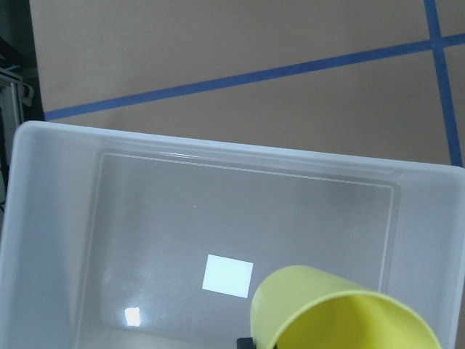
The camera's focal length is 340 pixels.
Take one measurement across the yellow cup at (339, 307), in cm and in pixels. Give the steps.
Real size ≈ 7.9 cm
Opposite edges: (251, 307), (407, 307)
Size in the image = 407 - 251 = 156 px
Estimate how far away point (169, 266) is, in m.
0.338
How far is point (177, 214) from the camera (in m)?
0.339
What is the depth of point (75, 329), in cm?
34.8
